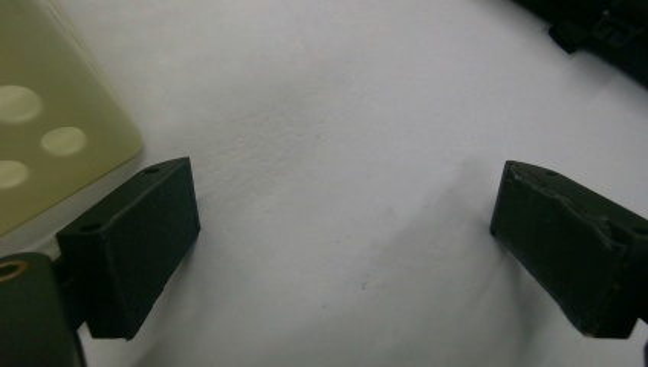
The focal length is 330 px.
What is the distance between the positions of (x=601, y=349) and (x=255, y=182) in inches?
4.07

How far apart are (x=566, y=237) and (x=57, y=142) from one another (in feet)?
0.392

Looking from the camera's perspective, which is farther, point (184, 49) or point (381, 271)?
point (184, 49)

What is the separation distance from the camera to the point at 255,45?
12.8 centimetres

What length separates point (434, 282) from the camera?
9.2cm

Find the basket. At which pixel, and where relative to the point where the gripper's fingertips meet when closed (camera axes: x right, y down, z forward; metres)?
[54,130], offset (-0.071, -0.008, -0.027)

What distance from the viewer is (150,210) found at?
0.068m

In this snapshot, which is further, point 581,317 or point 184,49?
point 184,49

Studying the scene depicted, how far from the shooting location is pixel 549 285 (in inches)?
2.78

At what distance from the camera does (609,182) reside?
10.7cm

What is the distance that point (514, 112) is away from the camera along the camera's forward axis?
0.387ft

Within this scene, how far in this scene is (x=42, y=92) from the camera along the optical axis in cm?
7.2

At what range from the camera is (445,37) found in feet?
0.435

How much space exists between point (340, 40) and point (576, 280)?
0.109 m

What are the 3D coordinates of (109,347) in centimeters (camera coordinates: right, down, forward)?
(-5.4, 4.1, 8.3)

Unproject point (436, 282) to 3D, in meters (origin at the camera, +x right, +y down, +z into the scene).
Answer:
(0.031, 0.027, 0.092)

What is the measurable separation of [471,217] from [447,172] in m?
0.016

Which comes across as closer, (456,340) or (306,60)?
(456,340)
